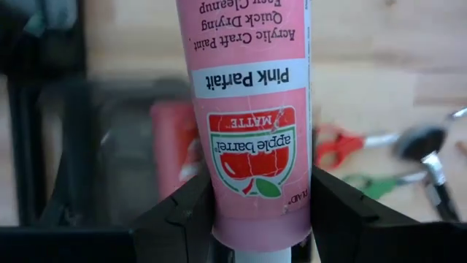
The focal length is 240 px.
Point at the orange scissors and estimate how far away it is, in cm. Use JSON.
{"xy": [347, 142], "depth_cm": 29.7}
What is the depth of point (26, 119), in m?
0.257
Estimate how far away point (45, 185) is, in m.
0.276
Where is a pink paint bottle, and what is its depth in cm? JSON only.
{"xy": [246, 36], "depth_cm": 6.5}
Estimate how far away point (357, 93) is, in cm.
29.7
